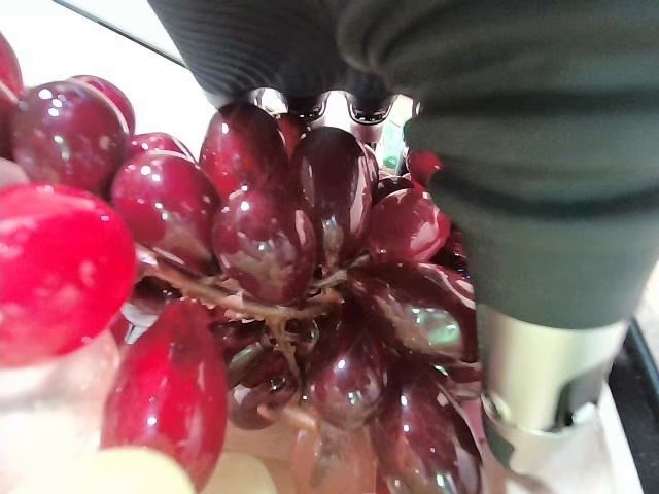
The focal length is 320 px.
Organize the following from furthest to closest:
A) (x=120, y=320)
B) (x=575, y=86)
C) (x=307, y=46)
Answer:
(x=120, y=320) > (x=307, y=46) > (x=575, y=86)

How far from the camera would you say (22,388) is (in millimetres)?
61

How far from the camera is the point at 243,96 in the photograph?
8.4 centimetres

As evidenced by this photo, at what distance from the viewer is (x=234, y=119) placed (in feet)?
0.271

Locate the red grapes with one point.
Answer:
[300, 268]

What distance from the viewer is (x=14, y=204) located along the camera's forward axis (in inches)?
2.23

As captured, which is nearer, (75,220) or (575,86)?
(575,86)

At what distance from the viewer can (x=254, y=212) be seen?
0.230 ft

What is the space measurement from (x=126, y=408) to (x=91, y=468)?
11mm

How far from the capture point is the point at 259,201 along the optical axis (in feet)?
0.233

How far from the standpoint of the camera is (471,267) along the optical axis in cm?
6.1

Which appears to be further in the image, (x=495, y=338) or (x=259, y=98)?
(x=259, y=98)

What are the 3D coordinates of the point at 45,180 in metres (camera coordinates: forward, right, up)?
(0.082, -0.074, 0.022)

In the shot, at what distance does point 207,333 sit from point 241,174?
4.0cm

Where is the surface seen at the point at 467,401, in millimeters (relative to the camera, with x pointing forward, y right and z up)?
(78, 32, -33)

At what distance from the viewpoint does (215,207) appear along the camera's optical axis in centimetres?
8.0

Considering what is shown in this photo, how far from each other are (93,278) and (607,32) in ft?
0.275
